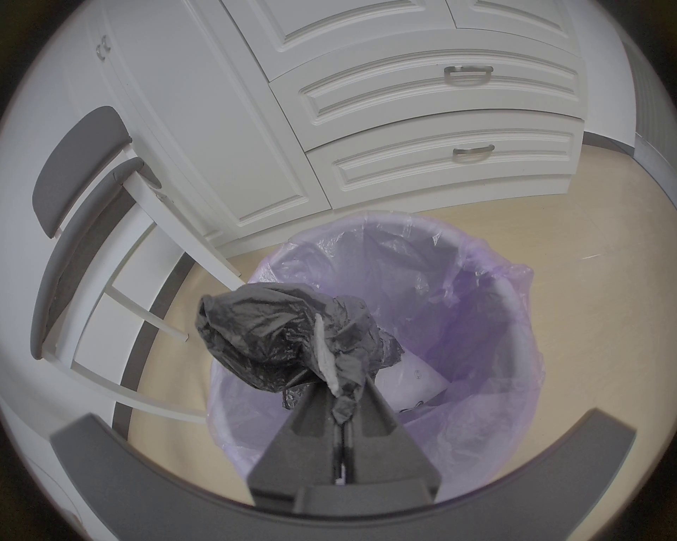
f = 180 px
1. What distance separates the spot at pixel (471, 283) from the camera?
0.107 meters
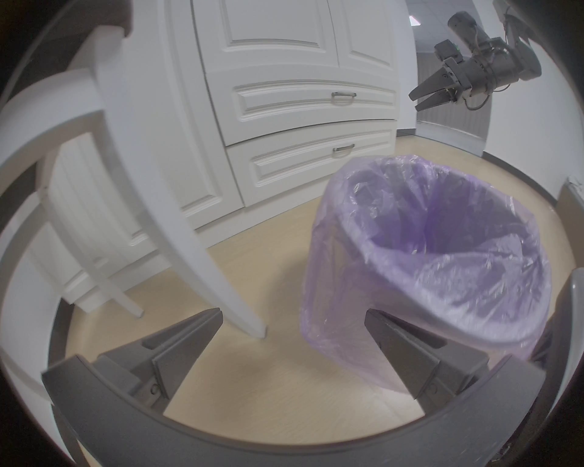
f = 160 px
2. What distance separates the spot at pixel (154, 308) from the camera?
0.319 meters
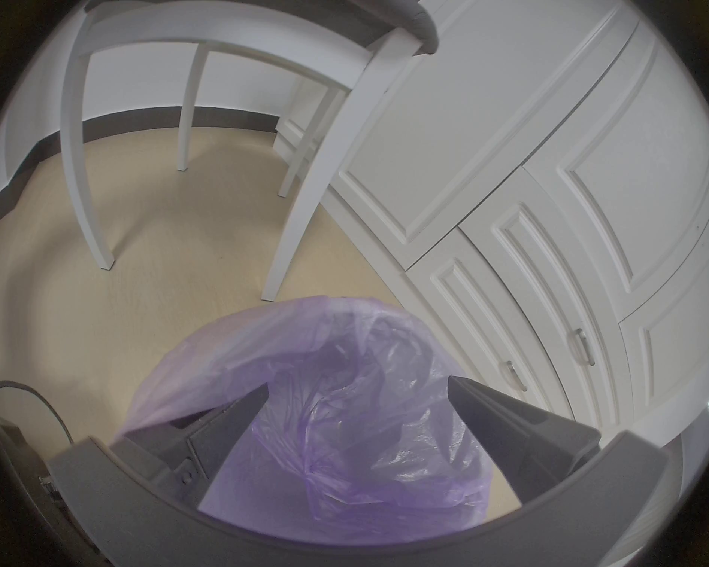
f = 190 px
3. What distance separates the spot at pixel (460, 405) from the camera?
0.074 meters
